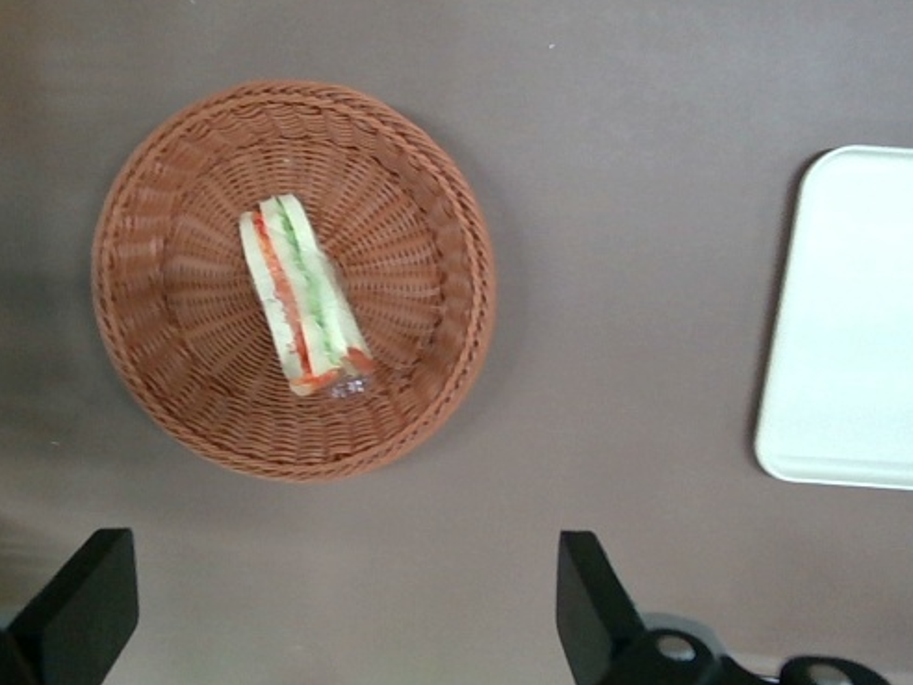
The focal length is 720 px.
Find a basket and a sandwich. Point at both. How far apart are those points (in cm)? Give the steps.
Basket: pixel (386, 197), depth: about 54.0 cm
Sandwich: pixel (323, 355), depth: about 46.4 cm
Offset across the image: about 12.0 cm
Depth offset = 54.0 - 46.4 = 7.6 cm
Distance = sqrt(offset across the image^2 + depth offset^2) = sqrt(12.0^2 + 7.6^2) = 14.2 cm
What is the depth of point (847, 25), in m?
0.514
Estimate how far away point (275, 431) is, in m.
0.571
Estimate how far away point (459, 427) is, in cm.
59.2
